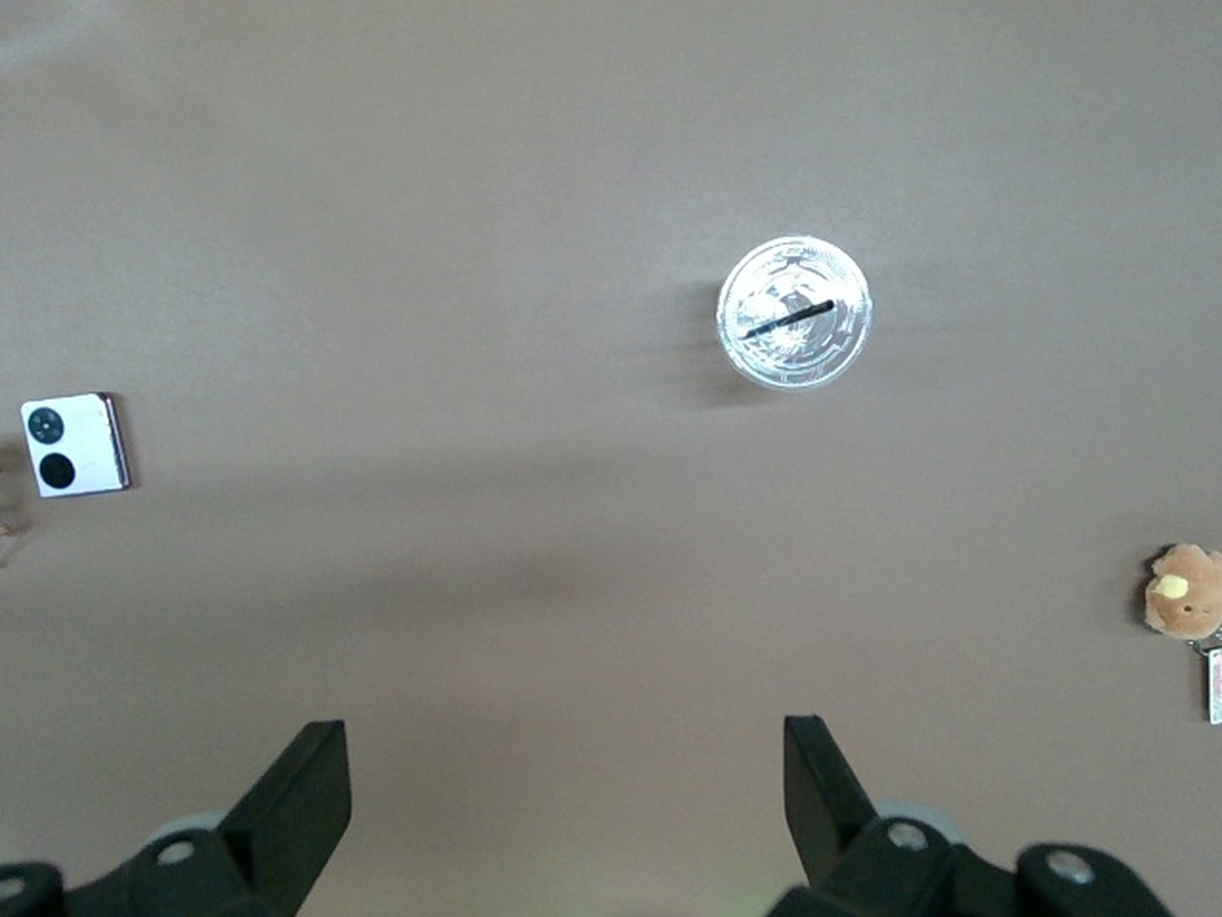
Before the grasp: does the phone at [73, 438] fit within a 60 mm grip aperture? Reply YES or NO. NO.
